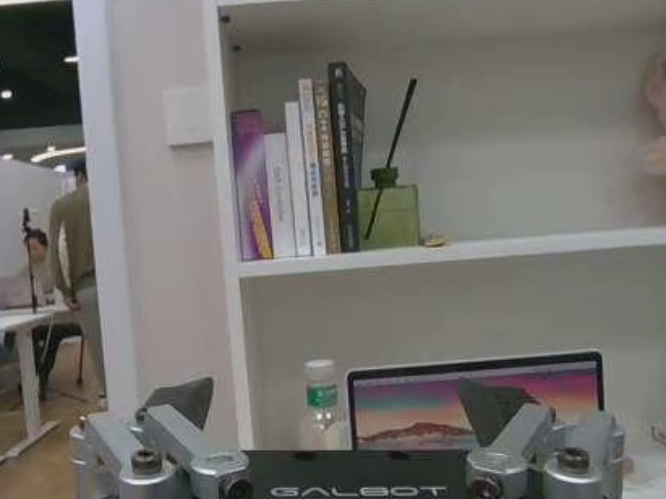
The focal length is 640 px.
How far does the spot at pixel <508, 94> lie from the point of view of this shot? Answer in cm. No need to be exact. 105 cm
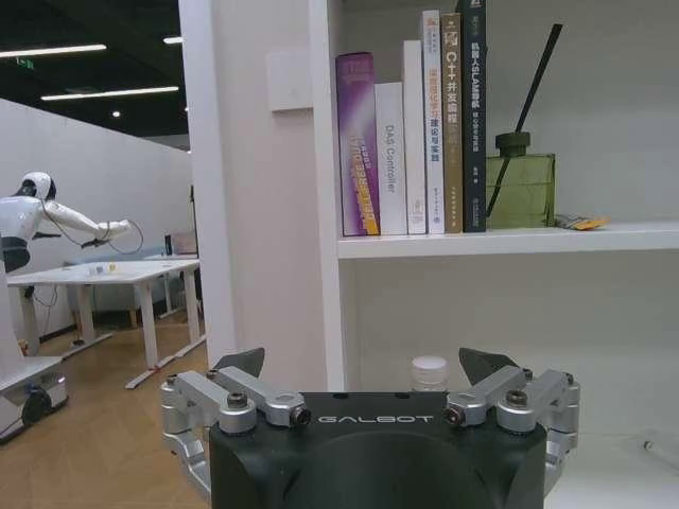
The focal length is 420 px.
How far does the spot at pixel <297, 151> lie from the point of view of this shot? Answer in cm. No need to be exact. 66 cm
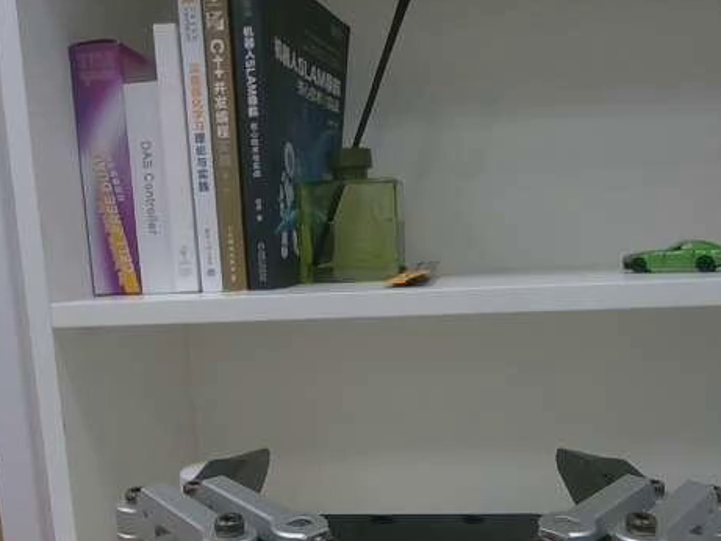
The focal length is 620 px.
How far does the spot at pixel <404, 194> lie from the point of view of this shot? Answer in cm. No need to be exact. 66 cm
